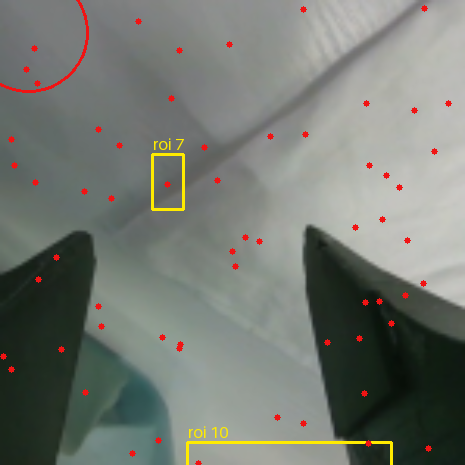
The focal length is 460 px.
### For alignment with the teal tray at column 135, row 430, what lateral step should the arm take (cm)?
left 2.8

